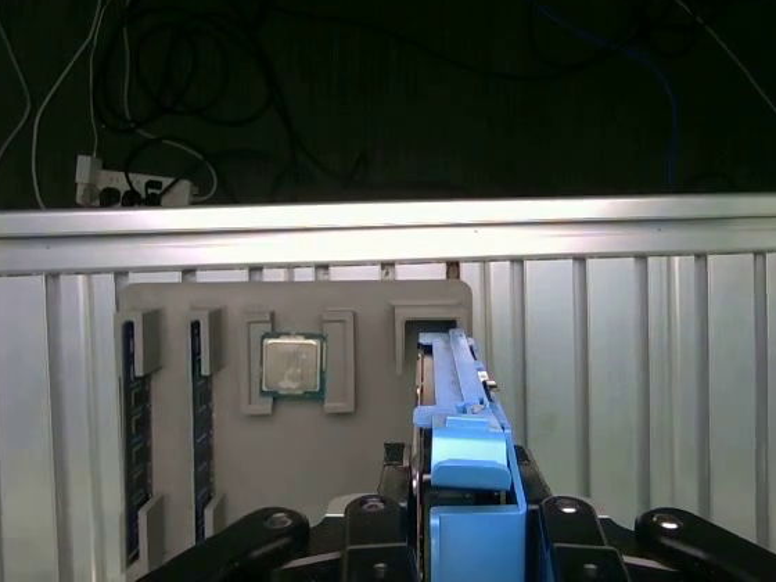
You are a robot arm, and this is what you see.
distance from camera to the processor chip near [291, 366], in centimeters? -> Depth: 31.4 cm.
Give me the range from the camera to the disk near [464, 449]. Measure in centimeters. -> It's about 12.4 cm away.
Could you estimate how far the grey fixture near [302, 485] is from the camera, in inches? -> I'd say 12.9 in.
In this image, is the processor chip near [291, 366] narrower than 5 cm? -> yes
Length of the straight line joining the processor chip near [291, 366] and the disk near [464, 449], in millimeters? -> Close to 211 mm.
